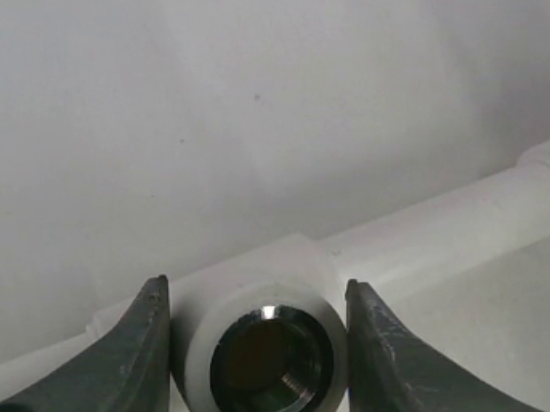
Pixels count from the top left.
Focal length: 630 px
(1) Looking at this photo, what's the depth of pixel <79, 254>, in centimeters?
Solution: 18.3 cm from the camera.
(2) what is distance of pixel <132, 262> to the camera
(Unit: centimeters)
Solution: Roughly 18.5 cm.
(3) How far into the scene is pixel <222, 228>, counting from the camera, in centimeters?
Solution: I'd say 19.5 cm.
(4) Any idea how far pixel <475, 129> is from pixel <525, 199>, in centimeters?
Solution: Estimated: 4.3 cm.
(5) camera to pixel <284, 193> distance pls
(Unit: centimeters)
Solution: 20.4 cm.
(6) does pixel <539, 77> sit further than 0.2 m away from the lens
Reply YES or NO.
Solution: YES
